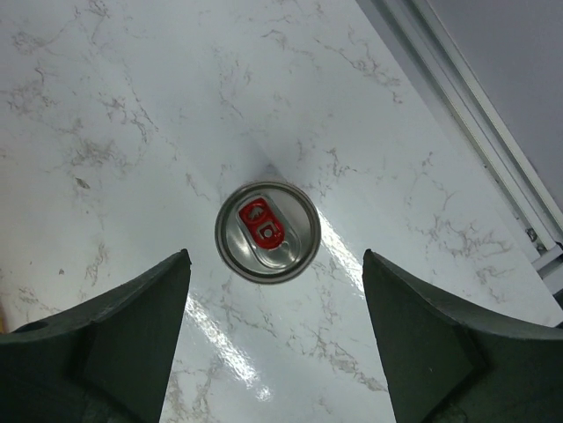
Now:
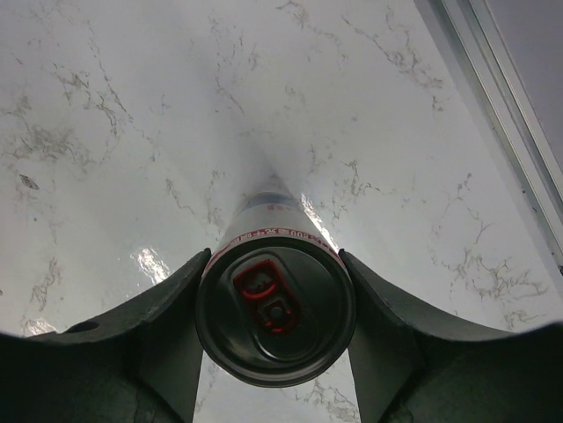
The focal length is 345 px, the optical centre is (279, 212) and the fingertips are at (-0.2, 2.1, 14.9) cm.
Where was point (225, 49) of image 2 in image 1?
[225, 70]
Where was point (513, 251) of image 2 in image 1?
[477, 215]
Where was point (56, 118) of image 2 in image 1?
[101, 133]
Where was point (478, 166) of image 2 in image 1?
[437, 145]
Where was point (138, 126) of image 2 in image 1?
[162, 134]
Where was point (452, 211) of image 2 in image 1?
[419, 184]
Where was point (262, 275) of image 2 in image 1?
[257, 208]
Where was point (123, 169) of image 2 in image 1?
[152, 168]
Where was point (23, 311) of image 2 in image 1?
[79, 286]
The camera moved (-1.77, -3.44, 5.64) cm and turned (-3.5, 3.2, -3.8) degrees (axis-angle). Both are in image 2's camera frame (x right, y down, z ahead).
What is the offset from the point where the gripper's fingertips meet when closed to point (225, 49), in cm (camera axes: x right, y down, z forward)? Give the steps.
In image 1: (225, 70)
Lens distortion: small
Corrected for the turn = (225, 70) rotated by (3.5, -3.2, 3.8) degrees = (214, 39)
Shift in x = 214 − 225 = -11 px
Pixels from centre = 214 − 279 = -65 px
Depth = (focal length × move right − pixels from centre × move ahead) / shift = (345 × (-1.77) − (-65) × 5.64) / (-11) = (-610.65 − (-366.6)) / (-11) = -244.05 / (-11) = 22.2 cm
Right of the camera = (x − centre x) × depth / focal length = (225 − 279) × 22.2 / 345 = -3.5 cm
Down from the camera = (y − centre y) × depth / focal length = (49 − 212) × 22.2 / 345 = -10.5 cm
From the fingertips = (right, down, depth) − fingertips = (-3.5, -10.5, 22.2) − (-0.2, 2.1, 14.9) = (-3.3, -12.6, 7.3) cm
Would closing now pinch that exact spot? no
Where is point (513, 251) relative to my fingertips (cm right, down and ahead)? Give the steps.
In image 1: (477, 215)
Lens distortion: small
Corrected for the turn = (477, 215) rotated by (3.5, -3.2, 3.8) degrees = (452, 206)
Shift in x = 452 − 513 = -61 px
Pixels from centre = 452 − 279 = 173 px
Depth = (focal length × move right − pixels from centre × move ahead) / shift = (345 × (-1.77) − 173 × 5.64) / (-61) = (-610.65 − 975.72) / (-61) = -1586.37 / (-61) = 26.0 cm
Right of the camera ≈ 17.8 cm
Down from the camera ≈ 3.0 cm
From the fingertips = (right, down, depth) − fingertips = (17.8, 3.0, 26.0) − (-0.2, 2.1, 14.9) = (18.0, 0.9, 11.1) cm
Would closing now pinch that exact spot? no
